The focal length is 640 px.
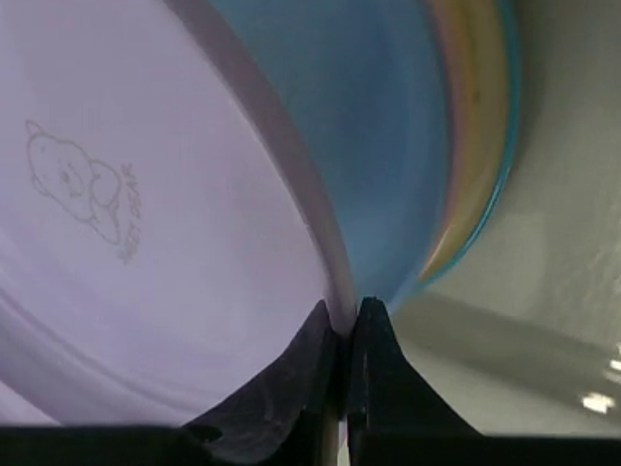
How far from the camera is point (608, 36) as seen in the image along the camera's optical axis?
0.205 m

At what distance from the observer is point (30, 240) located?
21.8cm

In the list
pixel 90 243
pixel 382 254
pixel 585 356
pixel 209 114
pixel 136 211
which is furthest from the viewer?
pixel 585 356

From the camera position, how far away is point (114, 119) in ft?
0.526

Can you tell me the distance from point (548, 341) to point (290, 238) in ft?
0.523

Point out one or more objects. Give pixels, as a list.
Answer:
- blue plate (330, 108)

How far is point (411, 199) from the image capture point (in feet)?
0.691

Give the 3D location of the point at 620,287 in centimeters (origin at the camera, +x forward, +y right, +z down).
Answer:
(23.4, 11.9, 2.1)

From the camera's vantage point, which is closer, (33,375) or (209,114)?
(209,114)

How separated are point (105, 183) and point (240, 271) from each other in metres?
0.045

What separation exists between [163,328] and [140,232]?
39mm

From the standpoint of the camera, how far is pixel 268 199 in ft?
0.485

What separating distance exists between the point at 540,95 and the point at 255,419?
0.187 meters

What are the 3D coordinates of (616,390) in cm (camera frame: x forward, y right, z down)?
(25.0, 12.5, 6.5)

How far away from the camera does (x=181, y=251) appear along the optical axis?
17.9 centimetres

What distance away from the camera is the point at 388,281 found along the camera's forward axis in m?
0.227

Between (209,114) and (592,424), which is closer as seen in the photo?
(209,114)

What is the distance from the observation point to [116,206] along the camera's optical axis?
0.182 metres
